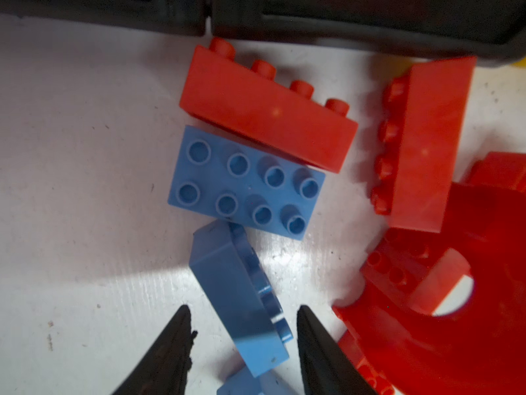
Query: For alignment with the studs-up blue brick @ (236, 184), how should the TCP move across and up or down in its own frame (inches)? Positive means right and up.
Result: -0.1, 1.9
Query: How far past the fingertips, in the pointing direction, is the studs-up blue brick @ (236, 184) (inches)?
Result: 1.0
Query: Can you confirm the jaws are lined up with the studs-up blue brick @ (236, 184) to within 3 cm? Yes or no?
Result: no
